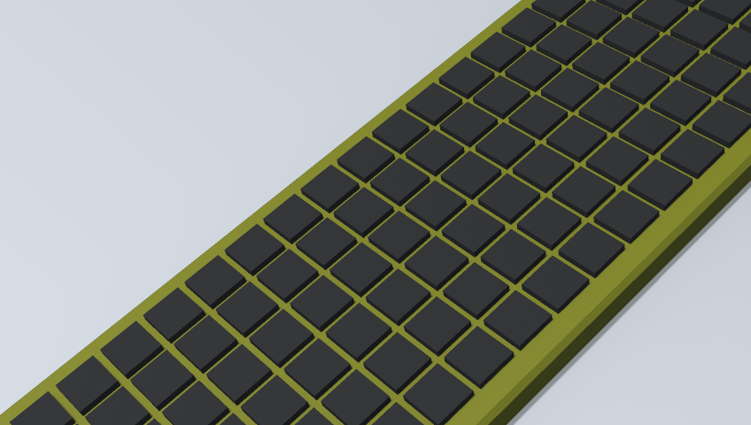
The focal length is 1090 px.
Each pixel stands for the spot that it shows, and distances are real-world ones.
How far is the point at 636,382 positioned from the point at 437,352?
6.6 centimetres

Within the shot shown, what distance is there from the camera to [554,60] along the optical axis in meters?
0.44

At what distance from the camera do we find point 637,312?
0.37 metres

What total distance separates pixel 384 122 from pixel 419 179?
0.115 ft

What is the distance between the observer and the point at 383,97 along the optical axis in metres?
0.47

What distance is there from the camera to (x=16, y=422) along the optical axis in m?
0.37

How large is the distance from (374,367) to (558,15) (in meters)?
0.18

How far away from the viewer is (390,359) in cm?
35.9

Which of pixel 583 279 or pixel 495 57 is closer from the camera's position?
pixel 583 279

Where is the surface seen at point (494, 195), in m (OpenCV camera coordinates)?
(0.043, -0.006, 0.397)

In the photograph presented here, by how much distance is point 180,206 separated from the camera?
17.49 inches

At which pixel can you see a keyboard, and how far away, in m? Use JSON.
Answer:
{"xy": [447, 235], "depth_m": 0.389}

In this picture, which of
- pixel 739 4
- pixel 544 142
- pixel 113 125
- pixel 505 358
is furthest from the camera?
pixel 113 125

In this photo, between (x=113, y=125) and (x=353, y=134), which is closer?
(x=353, y=134)

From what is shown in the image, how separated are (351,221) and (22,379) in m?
0.13

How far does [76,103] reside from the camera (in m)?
0.50

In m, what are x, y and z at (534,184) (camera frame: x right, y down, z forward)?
(0.058, -0.010, 0.400)

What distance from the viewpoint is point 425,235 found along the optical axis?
1.282ft
